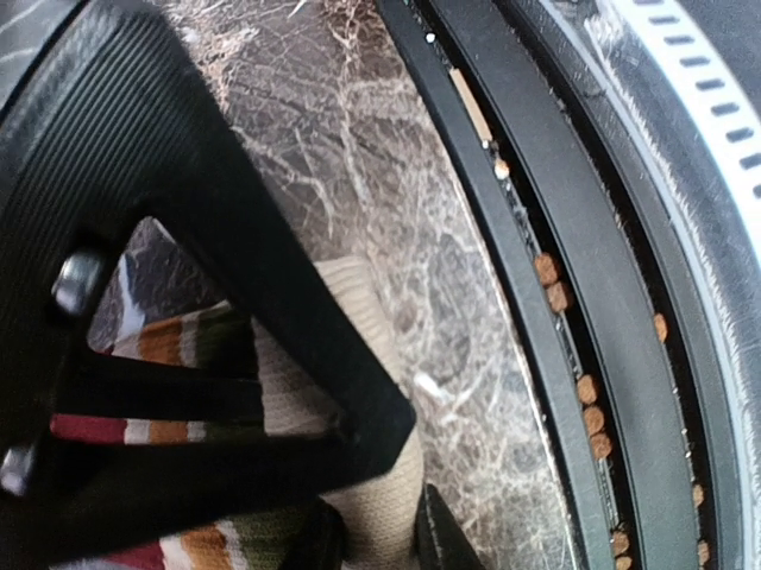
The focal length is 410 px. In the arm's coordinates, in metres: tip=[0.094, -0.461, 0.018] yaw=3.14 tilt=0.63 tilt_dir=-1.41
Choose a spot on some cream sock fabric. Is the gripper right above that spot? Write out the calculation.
Cream sock fabric: at (378, 507)
Going straight down, the gripper lands at: (379, 498)
Offset right in the picture ≈ 0.002 m
Offset up in the picture ≈ 0.004 m
Picture right, in the arm's axes = (cos(yaw), sin(yaw)) = (cos(3.14), sin(3.14)) = (-1.000, 0.002)
Picture up, in the arm's axes = (-sin(yaw), cos(yaw)) = (-0.002, -1.000)
Move = offset right × picture right + offset up × picture up = 0.002 × (-1.000, 0.002) + 0.004 × (-0.002, -1.000) = (-0.002, -0.004) m
New position = tip + move = (0.094, -0.461) + (-0.002, -0.004) = (0.092, -0.465) m
Distance to move = √((-0.002)² + (-0.004)²) = 0.004 m
Lined up (within 0.02 m)? 0.004 < 0.02, so yes
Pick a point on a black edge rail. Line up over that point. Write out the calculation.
Black edge rail: at (545, 353)
Going straight down, the gripper lands at: (379, 498)
Offset right in the picture ≈ 0.044 m
Offset up in the picture ≈ 0.034 m
Picture right, in the arm's axes = (cos(yaw), sin(yaw)) = (cos(3.14), sin(3.14)) = (-1.000, 0.002)
Picture up, in the arm's axes = (-sin(yaw), cos(yaw)) = (-0.002, -1.000)
Move = offset right × picture right + offset up × picture up = 0.044 × (-1.000, 0.002) + 0.034 × (-0.002, -1.000) = (-0.044, -0.034) m
New position = tip + move = (0.094, -0.461) + (-0.044, -0.034) = (0.050, -0.495) m
Distance to move = √((-0.044)² + (-0.034)²) = 0.056 m
Lined up already (within 0.02 m)? 0.056 ≥ 0.02, so no
